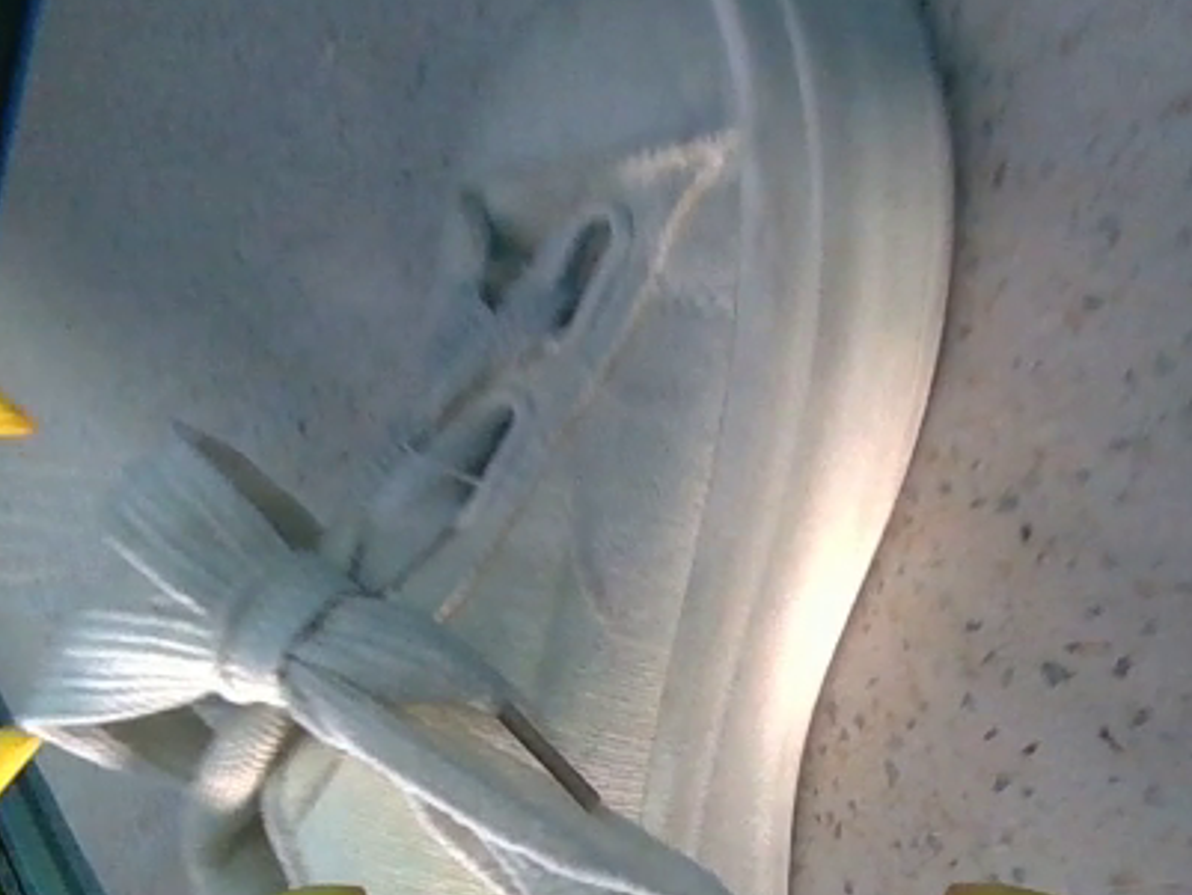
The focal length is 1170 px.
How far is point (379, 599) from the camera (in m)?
0.166
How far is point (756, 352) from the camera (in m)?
0.165
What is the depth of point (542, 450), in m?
0.168
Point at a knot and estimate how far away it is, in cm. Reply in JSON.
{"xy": [271, 611], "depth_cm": 16.0}
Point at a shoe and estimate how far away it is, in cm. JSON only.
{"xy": [551, 655], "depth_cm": 16.4}
